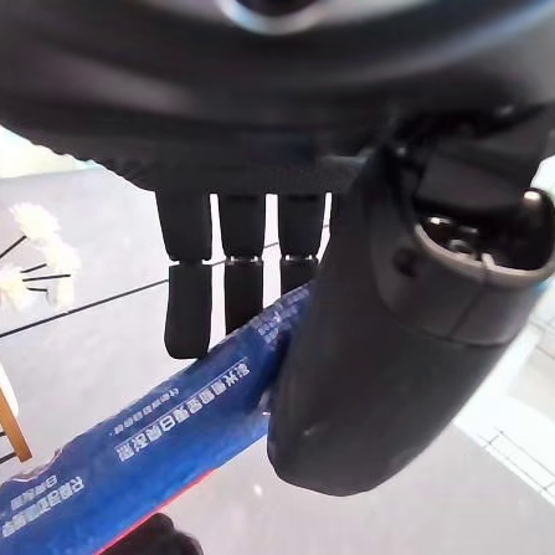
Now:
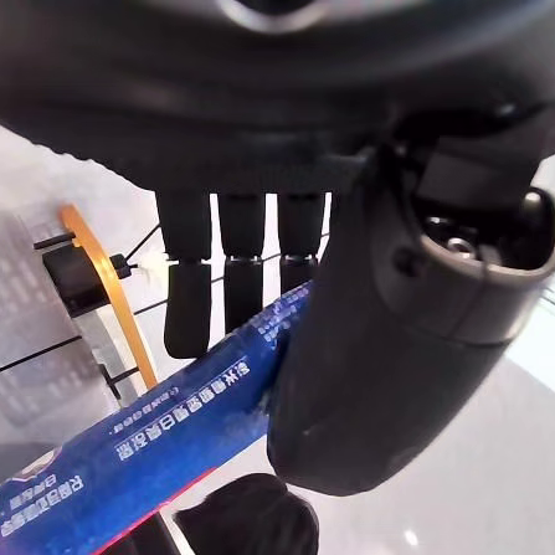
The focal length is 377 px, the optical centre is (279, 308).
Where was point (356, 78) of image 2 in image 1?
on the gripper
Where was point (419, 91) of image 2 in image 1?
on the gripper
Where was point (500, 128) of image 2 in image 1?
on the gripper
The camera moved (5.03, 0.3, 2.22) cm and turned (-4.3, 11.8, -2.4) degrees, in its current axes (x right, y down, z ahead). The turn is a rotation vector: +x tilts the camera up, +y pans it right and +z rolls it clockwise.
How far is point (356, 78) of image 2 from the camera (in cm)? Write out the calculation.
In image 1: it moves with the camera, so can't triangulate
Depth by eye ~ 4.2 cm
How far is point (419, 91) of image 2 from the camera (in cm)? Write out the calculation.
In image 1: it moves with the camera, so can't triangulate
Depth by eye ~ 4.4 cm
